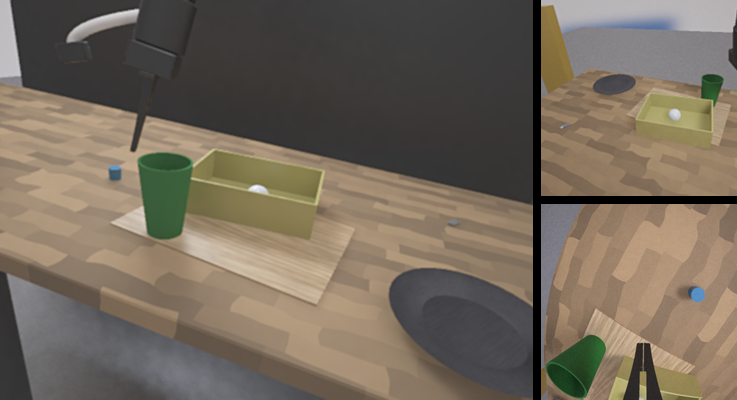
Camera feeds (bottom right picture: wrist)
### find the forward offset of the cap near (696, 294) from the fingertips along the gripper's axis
56 mm

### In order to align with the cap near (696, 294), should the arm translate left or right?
right

